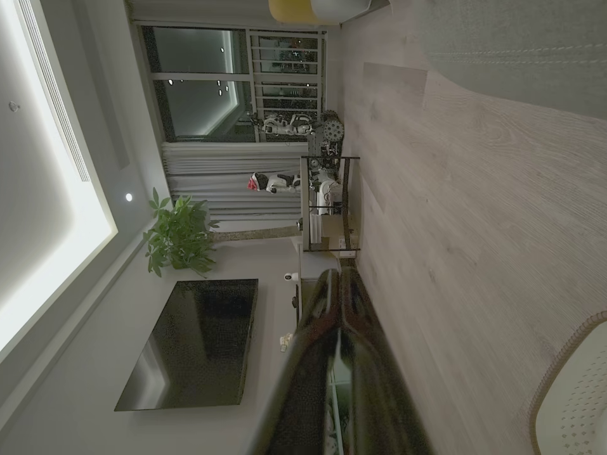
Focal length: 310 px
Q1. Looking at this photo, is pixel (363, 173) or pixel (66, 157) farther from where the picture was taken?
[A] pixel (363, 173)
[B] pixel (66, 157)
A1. B

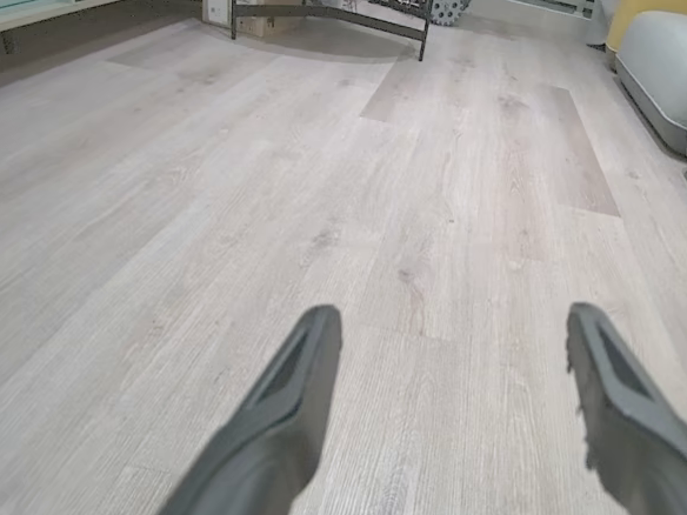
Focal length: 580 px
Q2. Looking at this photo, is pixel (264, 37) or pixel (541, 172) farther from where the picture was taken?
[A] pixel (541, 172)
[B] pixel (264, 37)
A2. B

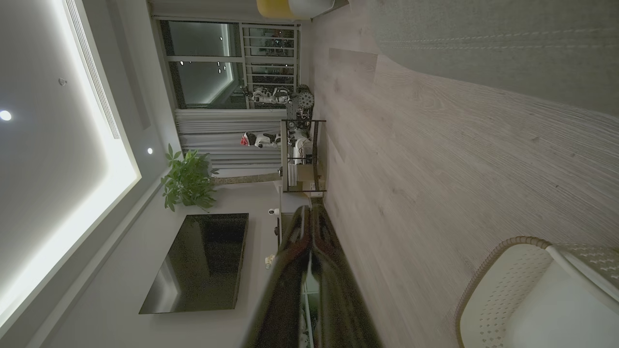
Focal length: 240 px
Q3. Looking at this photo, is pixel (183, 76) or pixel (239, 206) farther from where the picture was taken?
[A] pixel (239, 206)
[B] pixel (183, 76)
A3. B

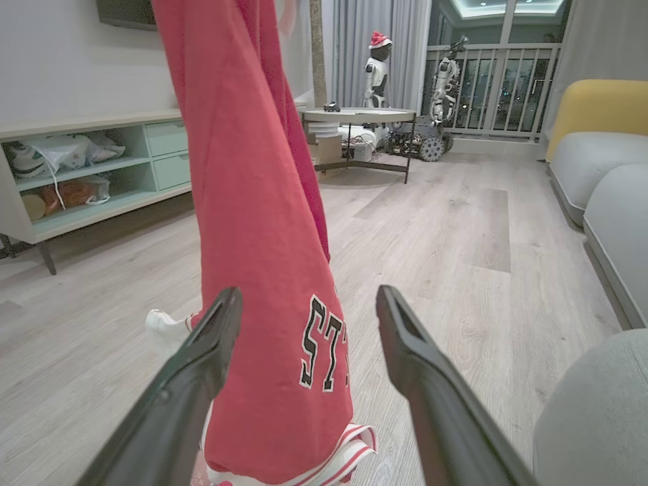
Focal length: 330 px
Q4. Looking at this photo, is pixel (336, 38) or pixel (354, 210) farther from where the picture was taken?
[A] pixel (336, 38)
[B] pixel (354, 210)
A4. A

